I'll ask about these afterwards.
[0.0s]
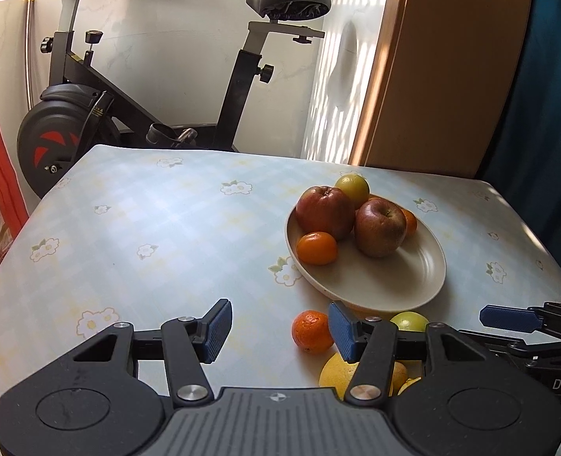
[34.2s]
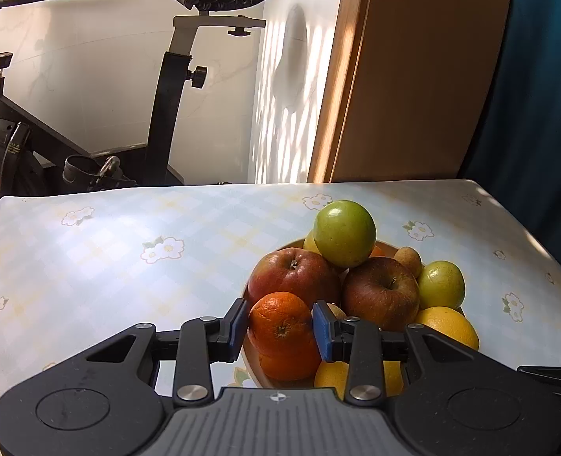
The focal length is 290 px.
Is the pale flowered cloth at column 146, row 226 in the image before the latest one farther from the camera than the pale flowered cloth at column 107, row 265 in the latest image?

Yes.

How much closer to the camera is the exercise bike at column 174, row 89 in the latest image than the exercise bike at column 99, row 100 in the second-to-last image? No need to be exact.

10 cm.

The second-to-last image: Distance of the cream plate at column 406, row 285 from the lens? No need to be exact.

Approximately 30 cm.

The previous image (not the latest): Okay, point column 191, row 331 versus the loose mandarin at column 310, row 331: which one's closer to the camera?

Point column 191, row 331.

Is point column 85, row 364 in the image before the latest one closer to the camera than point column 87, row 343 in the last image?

Yes.

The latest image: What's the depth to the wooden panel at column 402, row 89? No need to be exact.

Approximately 38 cm.

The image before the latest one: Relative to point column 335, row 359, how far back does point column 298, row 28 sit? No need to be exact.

Approximately 44 cm.

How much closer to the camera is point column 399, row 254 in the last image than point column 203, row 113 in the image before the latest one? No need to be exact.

81 cm.

